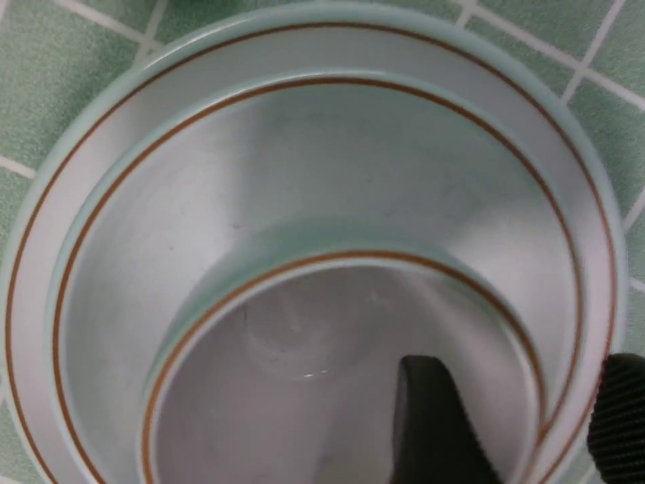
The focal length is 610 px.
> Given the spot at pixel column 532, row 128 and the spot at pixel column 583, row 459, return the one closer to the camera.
From the camera's viewpoint, the closer of the spot at pixel column 532, row 128 and the spot at pixel column 583, row 459 is the spot at pixel column 583, row 459.
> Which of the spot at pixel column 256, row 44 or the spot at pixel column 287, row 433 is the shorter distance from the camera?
Measured from the camera, the closer of the spot at pixel column 256, row 44 and the spot at pixel column 287, row 433 is the spot at pixel column 256, row 44.
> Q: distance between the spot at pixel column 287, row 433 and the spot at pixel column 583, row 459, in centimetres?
The straight-line distance between the spot at pixel column 287, row 433 and the spot at pixel column 583, row 459 is 9.9 centimeters.
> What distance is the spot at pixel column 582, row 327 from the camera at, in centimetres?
Relative to the camera, the spot at pixel column 582, row 327 sits at a depth of 18.3 centimeters.
